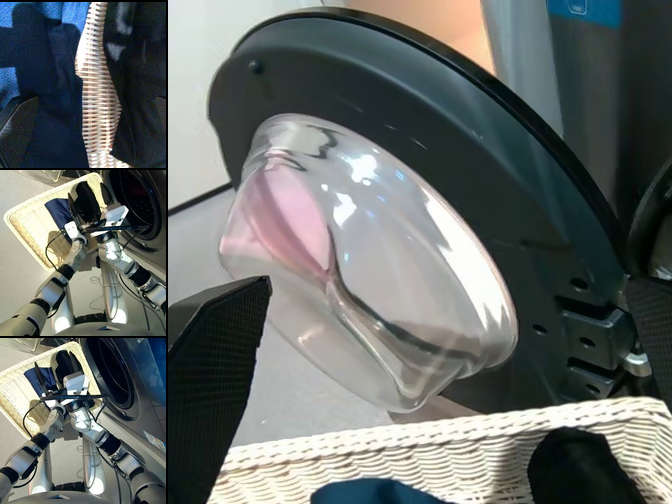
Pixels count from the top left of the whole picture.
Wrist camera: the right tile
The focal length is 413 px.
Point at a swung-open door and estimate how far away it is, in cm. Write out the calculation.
Pixel: (393, 242)
Opposite edges: (405, 28), (435, 392)
Apparent size = √((435 - 405)² + (392 - 28)²) = 365 px
Real size ≈ 25.2 cm
Depth = focal length × real size / apparent size = 413 × 25.2 / 365 = 28.5 cm
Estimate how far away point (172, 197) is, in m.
1.783
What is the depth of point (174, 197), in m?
1.784
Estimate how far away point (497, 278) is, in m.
0.277
